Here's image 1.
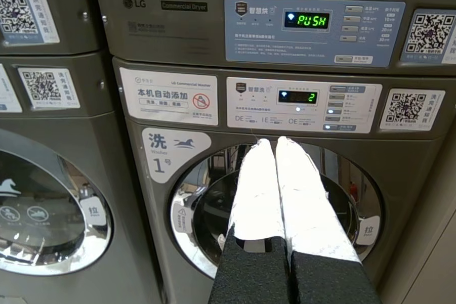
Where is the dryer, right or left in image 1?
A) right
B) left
B) left
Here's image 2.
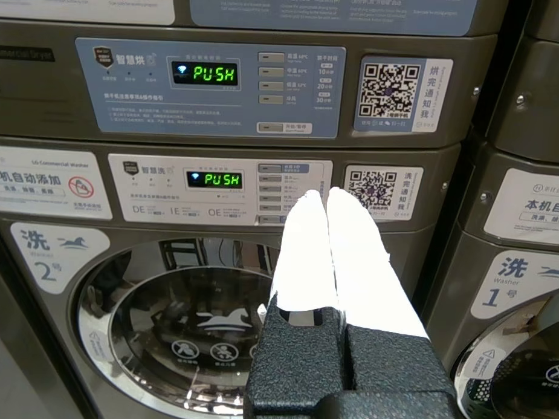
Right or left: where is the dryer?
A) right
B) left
A) right
